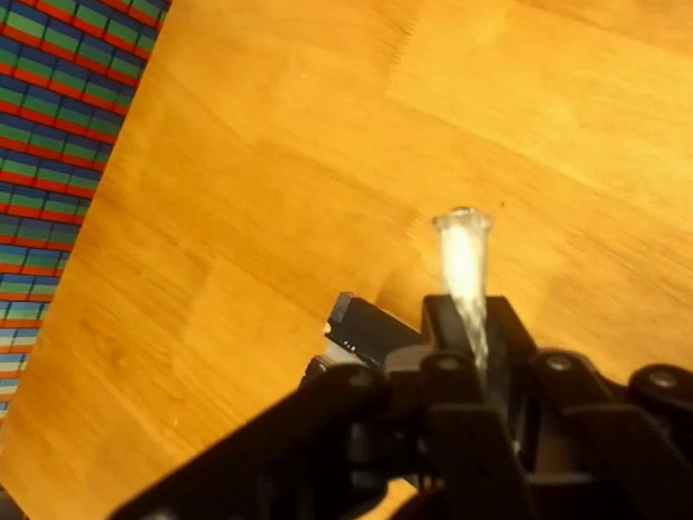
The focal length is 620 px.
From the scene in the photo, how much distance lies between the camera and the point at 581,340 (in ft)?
1.10

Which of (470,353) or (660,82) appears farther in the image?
(660,82)

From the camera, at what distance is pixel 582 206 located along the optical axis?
339 millimetres

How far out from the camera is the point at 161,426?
482mm

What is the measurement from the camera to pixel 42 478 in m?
0.55

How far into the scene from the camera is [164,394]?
0.48 m

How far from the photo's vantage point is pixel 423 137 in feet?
1.28

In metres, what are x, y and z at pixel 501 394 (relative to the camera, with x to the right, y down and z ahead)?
(0.036, 0.032, 0.145)

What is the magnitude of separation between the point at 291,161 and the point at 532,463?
1.108 feet

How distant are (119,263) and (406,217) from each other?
260 mm

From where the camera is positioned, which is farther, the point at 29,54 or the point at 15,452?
the point at 29,54

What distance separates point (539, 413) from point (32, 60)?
779mm

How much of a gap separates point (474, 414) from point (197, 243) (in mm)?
399

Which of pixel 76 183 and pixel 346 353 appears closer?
pixel 346 353

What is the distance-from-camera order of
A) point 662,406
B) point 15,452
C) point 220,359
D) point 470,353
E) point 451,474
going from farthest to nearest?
1. point 15,452
2. point 220,359
3. point 470,353
4. point 662,406
5. point 451,474

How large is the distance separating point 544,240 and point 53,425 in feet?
1.46

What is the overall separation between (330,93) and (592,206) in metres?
0.19

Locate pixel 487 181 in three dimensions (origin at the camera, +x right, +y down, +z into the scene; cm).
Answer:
(8.3, -4.6, 36.6)

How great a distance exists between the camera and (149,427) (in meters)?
0.49

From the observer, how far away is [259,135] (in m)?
0.45

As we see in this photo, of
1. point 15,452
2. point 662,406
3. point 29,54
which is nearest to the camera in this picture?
point 662,406

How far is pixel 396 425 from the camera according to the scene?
12.0 cm

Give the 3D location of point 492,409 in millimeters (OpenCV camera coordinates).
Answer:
(25, 25, 103)
